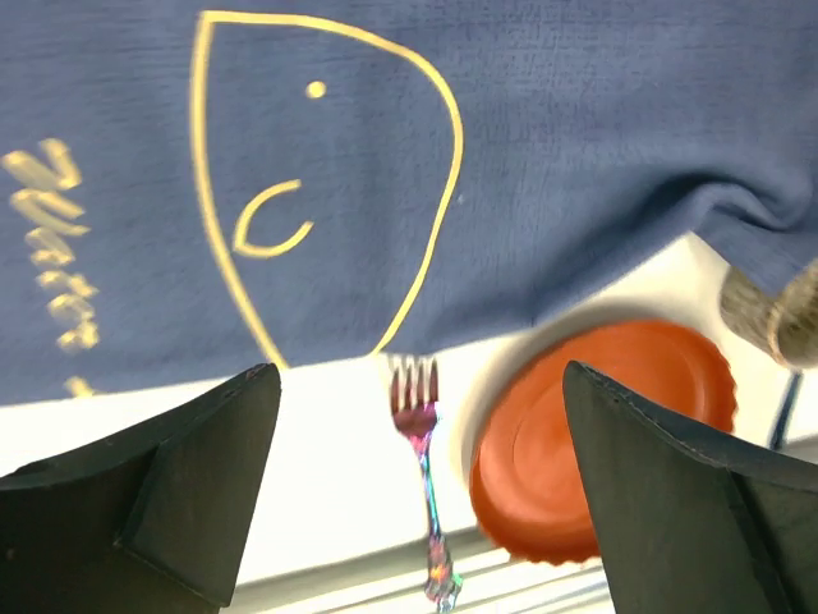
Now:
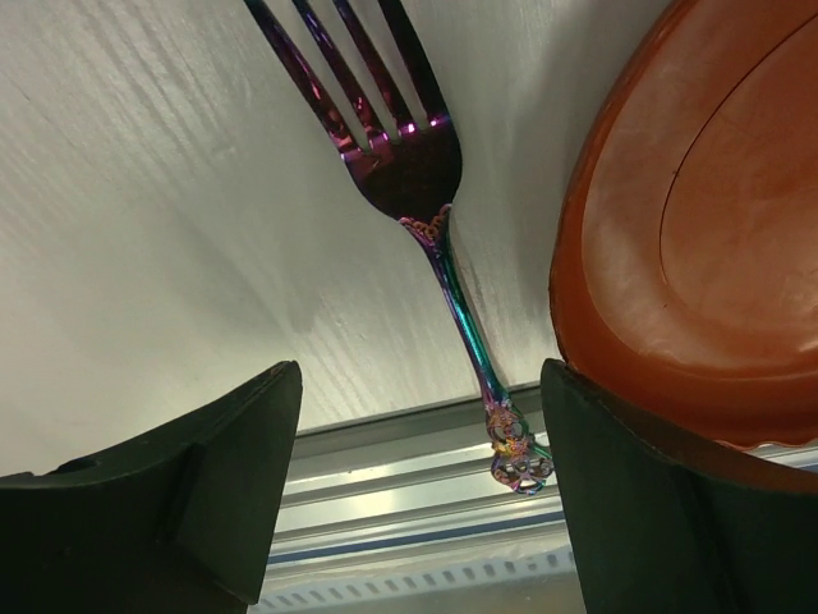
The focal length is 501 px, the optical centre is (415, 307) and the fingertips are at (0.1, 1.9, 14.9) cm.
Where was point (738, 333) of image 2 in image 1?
[549, 501]
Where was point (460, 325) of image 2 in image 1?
[426, 492]
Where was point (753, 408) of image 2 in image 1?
[559, 544]
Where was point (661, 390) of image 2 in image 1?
[516, 533]
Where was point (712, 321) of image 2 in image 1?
[537, 495]
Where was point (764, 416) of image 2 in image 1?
[564, 548]
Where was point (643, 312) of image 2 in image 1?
[506, 490]
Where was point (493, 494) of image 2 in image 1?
[423, 612]
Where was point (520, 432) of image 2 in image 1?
[446, 562]
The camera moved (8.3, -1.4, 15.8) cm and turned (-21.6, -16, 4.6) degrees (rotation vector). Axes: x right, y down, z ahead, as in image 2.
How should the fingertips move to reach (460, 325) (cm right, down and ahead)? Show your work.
Match in image 1: (426, 492)
Lens distortion: small
Corrected for the turn = (426, 492) rotated by (21.6, 16, -4.6) degrees = (574, 291)
Parallax in x = 574 - 460 = 114 px
Pixels from centre = 574 - 415 = 159 px
Depth = (focal length · move right - pixels from centre · move ahead) / parallax = (501 · 8.3 - 159 · 15.8) / 114 = (4158.3 - 2512.2) / 114 = 1646.1 / 114 = 14.4 cm
Right of the camera = (x - centre x) · depth / focal length = (460 - 415) · 14.4 / 501 = 1.3 cm
Down from the camera = (y - centre y) · depth / focal length = (325 - 307) · 14.4 / 501 = 0.5 cm
Offset = (right, down, depth) - fingertips = (1.3, 0.5, 14.4) - (0.1, 1.9, 14.9) = (1.2, -1.4, -0.5) cm
Would the fingertips close on that exact spot? maybe
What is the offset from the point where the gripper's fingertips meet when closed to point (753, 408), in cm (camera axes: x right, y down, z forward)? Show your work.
Match in image 1: (559, 544)
Lens distortion: small
Corrected for the turn = (559, 544) rotated by (21.6, 16, -4.6) degrees = (718, 336)
Parallax in y = 336 - 408 = -72 px
Pixels from centre = 336 - 307 = 29 px
Depth = (focal length · move down - pixels from centre · move ahead) / parallax = (501 · (-1.4) - 29 · 15.8) / (-72) = (-701.4 - 458.2) / (-72) = -1159.6 / (-72) = 16.1 cm
Right of the camera = (x - centre x) · depth / focal length = (753 - 415) · 16.1 / 501 = 10.9 cm
Down from the camera = (y - centre y) · depth / focal length = (408 - 307) · 16.1 / 501 = 3.2 cm
Offset = (right, down, depth) - fingertips = (10.9, 3.2, 16.1) - (0.1, 1.9, 14.9) = (10.8, 1.3, 1.2) cm
Would the fingertips close on that exact spot? no
